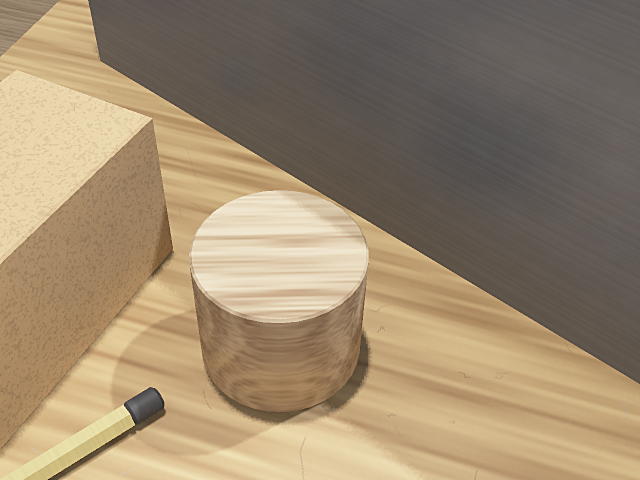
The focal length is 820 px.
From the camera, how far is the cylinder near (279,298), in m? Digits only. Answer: 0.21
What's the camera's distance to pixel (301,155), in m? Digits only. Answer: 0.30
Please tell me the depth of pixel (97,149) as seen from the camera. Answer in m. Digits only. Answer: 0.23
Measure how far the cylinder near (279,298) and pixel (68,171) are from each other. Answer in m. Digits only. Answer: 0.07
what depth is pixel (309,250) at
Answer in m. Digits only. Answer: 0.22
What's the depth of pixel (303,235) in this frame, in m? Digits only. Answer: 0.23
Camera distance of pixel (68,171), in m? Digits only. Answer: 0.22
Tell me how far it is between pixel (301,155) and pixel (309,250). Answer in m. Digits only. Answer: 0.08
